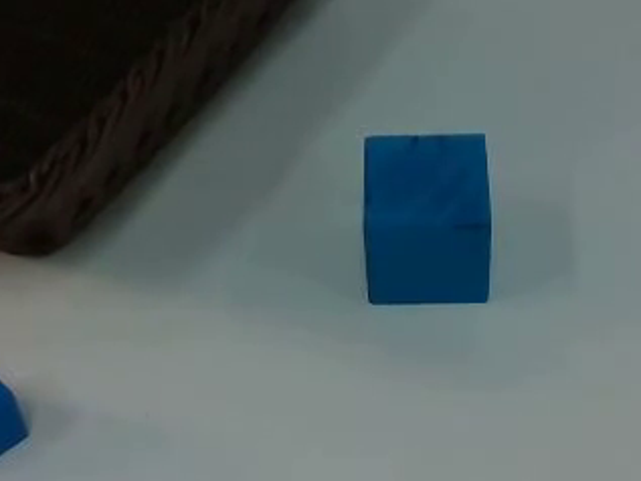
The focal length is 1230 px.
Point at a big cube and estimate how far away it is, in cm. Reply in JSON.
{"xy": [425, 219], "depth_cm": 46.8}
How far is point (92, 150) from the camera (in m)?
0.494
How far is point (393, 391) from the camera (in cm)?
47.7
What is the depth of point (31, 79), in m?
0.590
